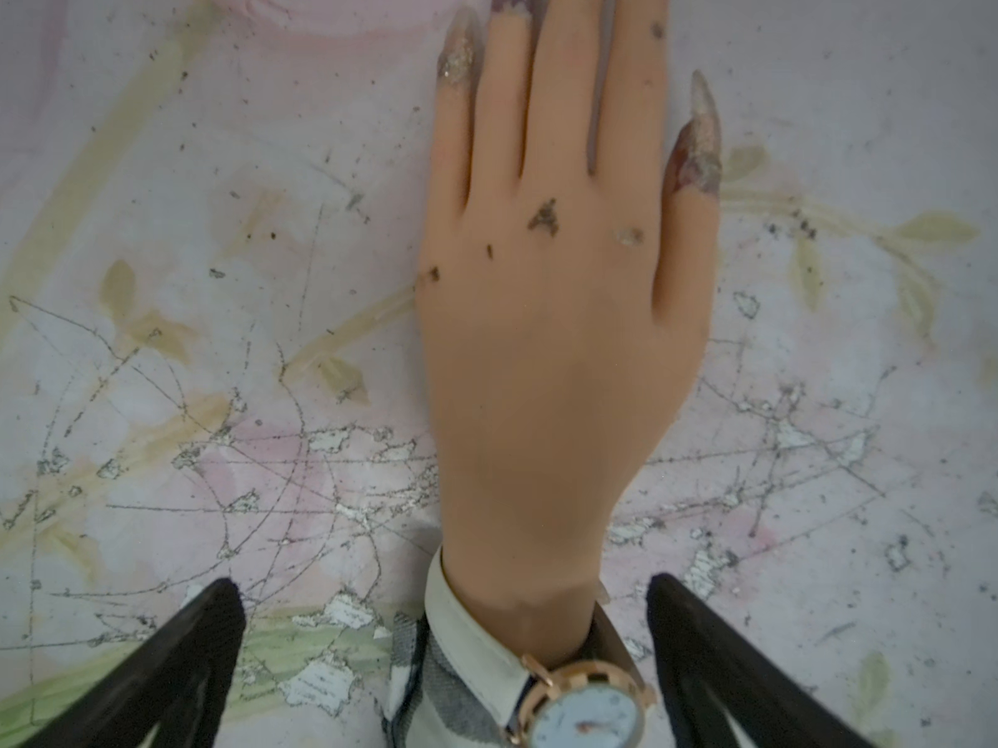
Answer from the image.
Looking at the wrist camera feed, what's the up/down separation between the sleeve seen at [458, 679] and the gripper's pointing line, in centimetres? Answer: down: 3.5 centimeters
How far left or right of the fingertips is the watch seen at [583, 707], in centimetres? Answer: right: 3.3 centimeters
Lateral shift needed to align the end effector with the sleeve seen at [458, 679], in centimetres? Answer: right: 0.4 centimeters
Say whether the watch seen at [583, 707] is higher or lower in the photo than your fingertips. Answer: lower
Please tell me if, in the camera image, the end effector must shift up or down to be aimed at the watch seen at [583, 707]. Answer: down
